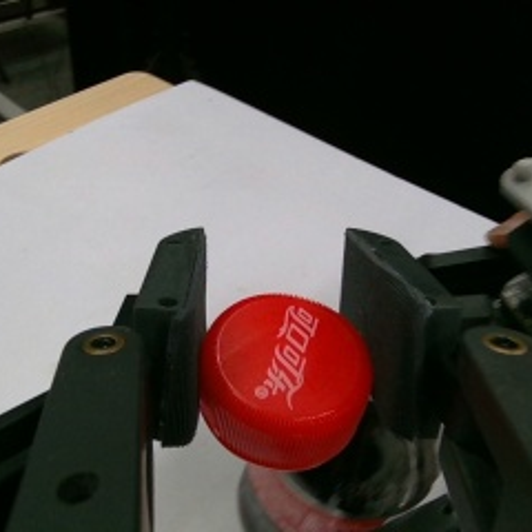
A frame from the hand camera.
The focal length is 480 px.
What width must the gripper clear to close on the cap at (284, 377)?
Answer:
I'd say 0.029 metres.
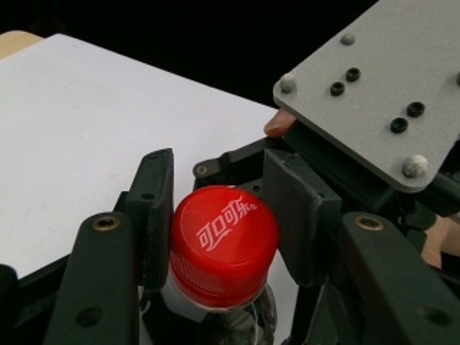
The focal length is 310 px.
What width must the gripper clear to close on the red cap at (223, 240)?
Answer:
I'd say 0.031 metres.
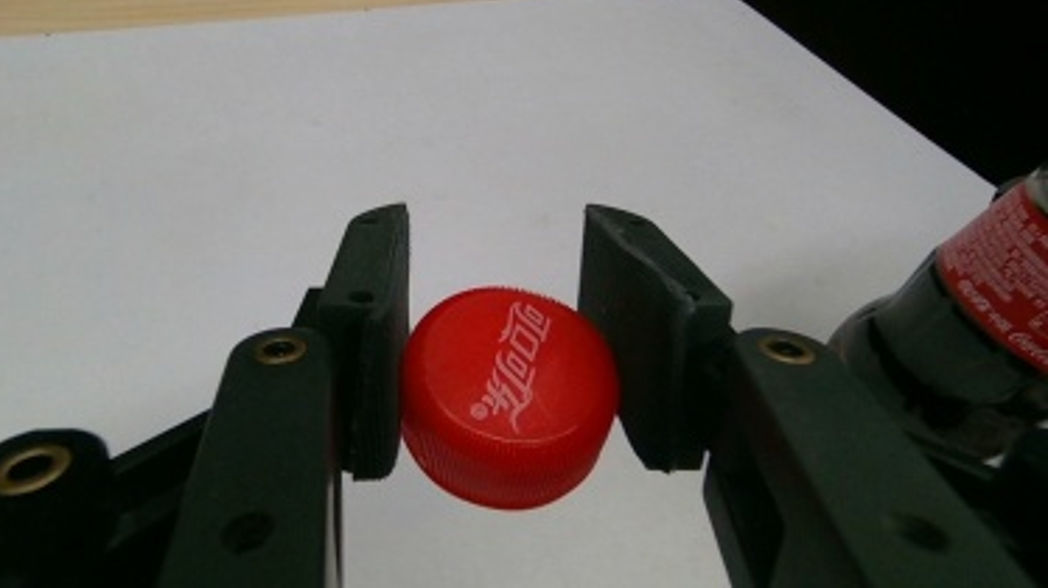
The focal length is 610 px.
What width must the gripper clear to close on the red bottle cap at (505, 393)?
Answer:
I'd say 0.030 metres.
